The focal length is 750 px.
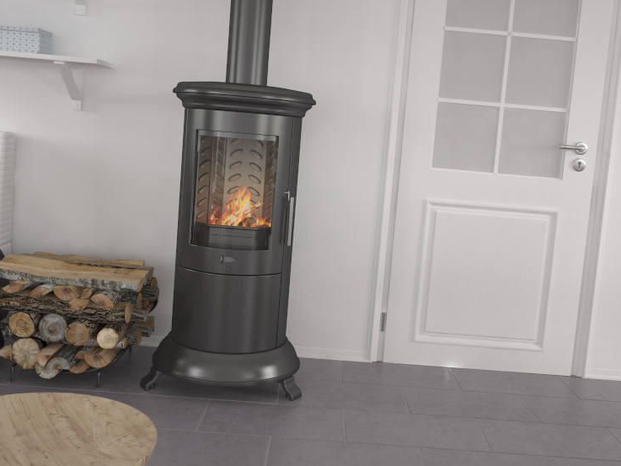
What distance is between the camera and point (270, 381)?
113 inches

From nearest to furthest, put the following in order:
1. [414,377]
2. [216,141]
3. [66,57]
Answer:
[216,141]
[66,57]
[414,377]

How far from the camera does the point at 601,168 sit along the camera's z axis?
3.32 meters

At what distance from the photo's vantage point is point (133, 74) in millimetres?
3306

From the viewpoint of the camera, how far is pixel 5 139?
3.24m

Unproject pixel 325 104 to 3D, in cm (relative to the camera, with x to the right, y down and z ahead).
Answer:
(7, -57, 330)

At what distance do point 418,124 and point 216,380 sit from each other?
1417 mm

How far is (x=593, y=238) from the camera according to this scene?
132 inches

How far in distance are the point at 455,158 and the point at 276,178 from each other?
3.13 ft

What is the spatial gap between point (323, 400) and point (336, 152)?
1092 mm

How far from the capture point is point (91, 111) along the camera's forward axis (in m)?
3.33

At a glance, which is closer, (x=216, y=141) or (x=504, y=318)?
(x=216, y=141)

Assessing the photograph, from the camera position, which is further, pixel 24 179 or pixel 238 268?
pixel 24 179

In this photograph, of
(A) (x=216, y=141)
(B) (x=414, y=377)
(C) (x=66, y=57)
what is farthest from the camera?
(B) (x=414, y=377)

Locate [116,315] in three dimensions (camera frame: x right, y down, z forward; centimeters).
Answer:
(-72, 30, 282)

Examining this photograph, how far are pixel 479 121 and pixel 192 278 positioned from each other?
1.46 meters

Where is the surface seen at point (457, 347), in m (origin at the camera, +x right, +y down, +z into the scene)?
(0.68, 0.53, 3.45)

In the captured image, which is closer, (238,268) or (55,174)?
(238,268)

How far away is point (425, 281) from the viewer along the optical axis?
341 cm

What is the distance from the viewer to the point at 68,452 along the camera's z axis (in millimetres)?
1309

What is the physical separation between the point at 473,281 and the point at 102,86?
1.88m

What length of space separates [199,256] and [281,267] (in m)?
0.32

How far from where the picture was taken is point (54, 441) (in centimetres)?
135
